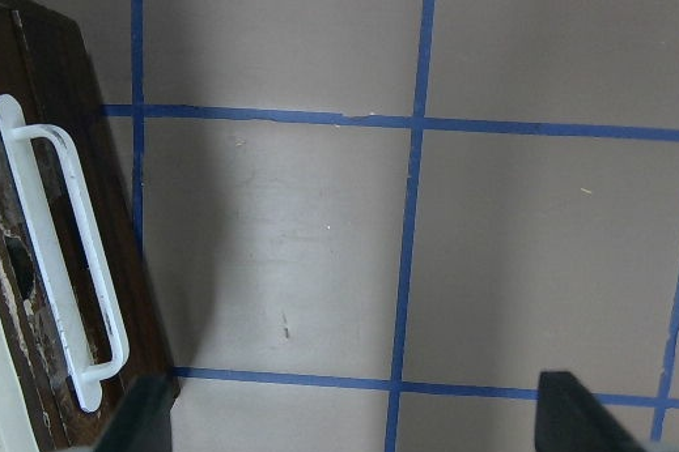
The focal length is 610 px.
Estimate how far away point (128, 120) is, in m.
0.516
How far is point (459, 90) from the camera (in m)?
0.502
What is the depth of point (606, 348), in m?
0.540
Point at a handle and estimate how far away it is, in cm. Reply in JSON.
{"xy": [17, 135], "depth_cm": 36.2}
